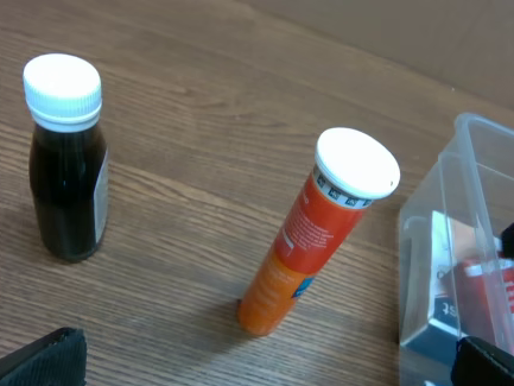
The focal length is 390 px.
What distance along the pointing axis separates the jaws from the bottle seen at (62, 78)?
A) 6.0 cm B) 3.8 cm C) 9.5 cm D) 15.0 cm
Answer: C) 9.5 cm
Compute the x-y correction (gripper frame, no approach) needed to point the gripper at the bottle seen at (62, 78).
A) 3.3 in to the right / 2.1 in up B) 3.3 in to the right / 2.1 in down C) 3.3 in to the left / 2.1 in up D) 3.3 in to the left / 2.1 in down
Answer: C) 3.3 in to the left / 2.1 in up
